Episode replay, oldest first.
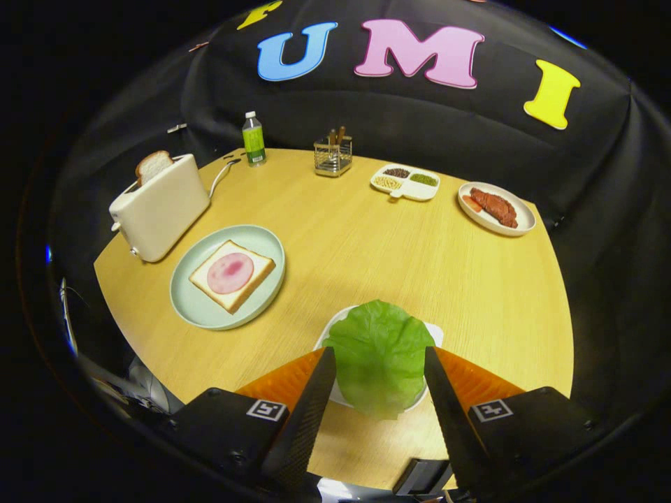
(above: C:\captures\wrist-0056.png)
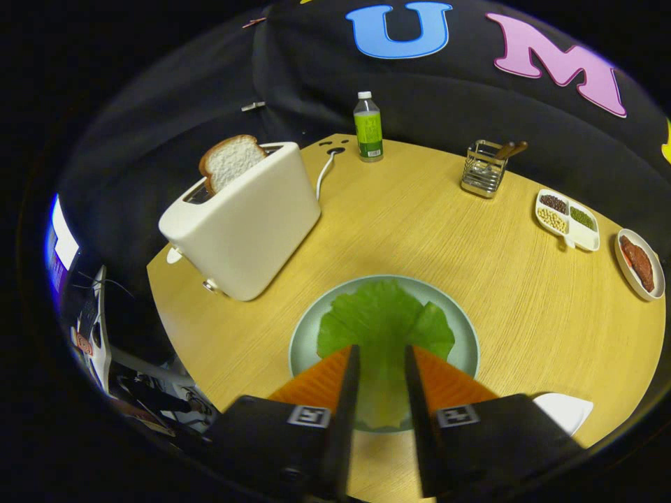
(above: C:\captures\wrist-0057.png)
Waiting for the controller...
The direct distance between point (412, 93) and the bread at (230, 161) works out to 54.2 centimeters.
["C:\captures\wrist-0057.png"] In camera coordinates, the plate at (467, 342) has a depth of 18.9 centimeters.
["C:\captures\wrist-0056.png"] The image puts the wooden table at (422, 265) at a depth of 34.3 centimeters.
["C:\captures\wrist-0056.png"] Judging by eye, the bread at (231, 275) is 32.4 centimeters from the camera.
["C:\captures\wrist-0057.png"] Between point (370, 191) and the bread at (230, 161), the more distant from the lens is point (370, 191).
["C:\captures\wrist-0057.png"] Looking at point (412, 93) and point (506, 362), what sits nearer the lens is point (506, 362).
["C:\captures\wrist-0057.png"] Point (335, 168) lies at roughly 54.4 centimeters from the camera.
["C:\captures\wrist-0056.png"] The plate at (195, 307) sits 29.9 centimeters from the camera.
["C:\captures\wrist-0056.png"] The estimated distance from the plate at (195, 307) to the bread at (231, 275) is 8.7 centimeters.
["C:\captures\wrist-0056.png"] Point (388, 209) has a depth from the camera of 45.8 centimeters.
